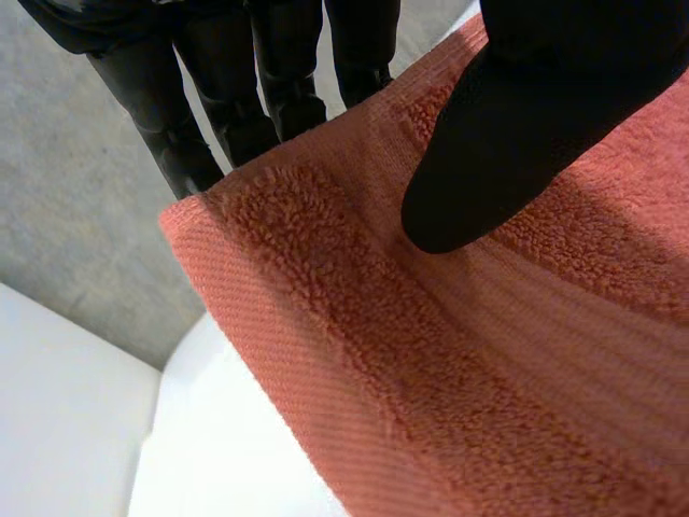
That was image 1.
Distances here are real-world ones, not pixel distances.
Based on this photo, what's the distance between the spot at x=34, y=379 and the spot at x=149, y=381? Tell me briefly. Around 140 millimetres, point to point.
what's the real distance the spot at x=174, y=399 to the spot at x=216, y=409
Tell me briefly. Close to 130 millimetres.
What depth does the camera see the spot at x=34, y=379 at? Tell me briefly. The camera is 410 millimetres from the spot at x=34, y=379.
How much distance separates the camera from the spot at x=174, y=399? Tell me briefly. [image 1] It's roughly 457 millimetres from the lens.
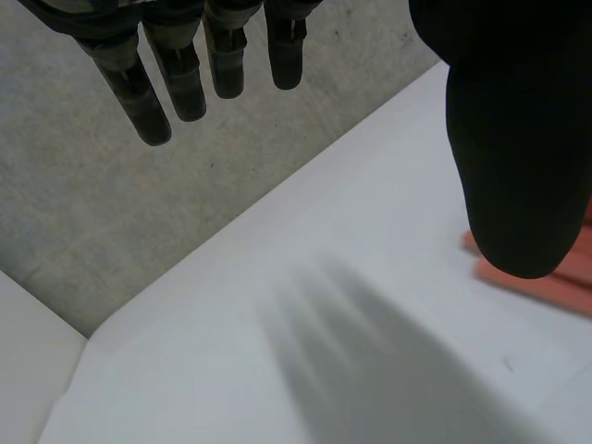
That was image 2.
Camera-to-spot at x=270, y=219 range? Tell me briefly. Estimated at 546 millimetres.
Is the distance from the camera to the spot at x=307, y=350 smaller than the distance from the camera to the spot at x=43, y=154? Yes
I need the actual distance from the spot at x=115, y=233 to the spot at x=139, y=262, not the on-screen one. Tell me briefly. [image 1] That's roughly 46 millimetres.
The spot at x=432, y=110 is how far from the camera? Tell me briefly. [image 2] The camera is 509 millimetres from the spot at x=432, y=110.
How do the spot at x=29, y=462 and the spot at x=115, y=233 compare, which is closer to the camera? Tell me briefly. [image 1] It's the spot at x=29, y=462.
